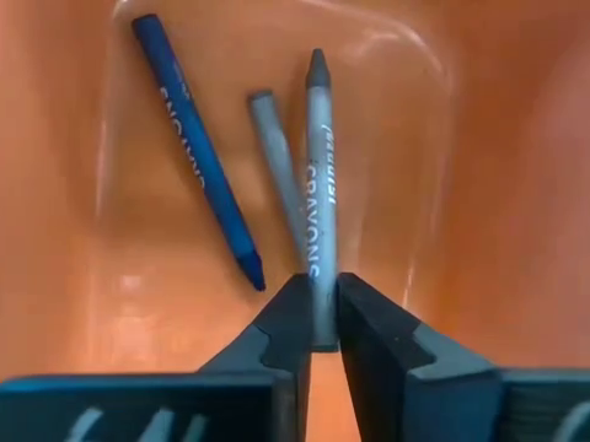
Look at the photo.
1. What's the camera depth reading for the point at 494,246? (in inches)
5.4 in
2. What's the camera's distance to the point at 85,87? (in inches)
4.4 in
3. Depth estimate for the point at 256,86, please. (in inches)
5.2 in
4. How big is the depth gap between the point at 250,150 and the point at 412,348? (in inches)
2.7 in
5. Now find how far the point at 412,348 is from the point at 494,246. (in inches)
3.4 in
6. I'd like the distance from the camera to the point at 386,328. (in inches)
2.9 in
